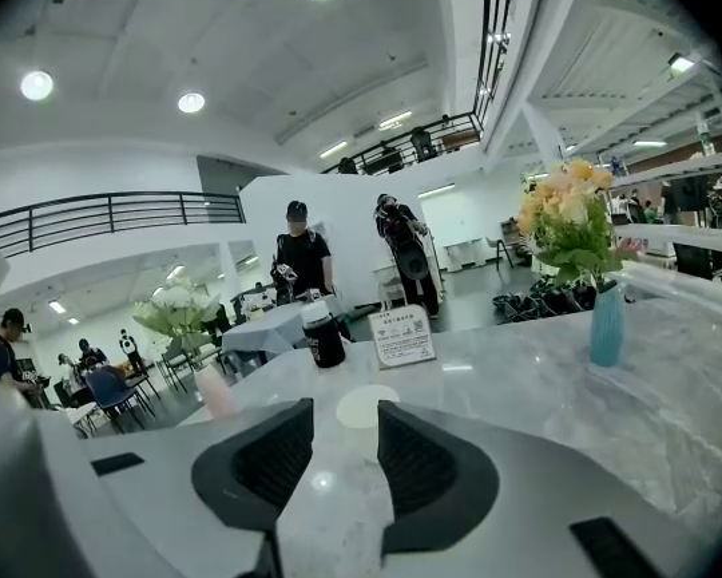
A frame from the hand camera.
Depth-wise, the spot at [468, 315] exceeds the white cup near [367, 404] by 2.11 meters.
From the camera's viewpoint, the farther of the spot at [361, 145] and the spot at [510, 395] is the spot at [361, 145].
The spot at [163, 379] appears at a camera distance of 2.48 meters.
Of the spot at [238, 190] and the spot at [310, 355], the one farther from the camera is the spot at [238, 190].
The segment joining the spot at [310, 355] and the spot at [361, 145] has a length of 6.42 meters.
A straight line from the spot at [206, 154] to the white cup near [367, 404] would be 6.16 meters long.
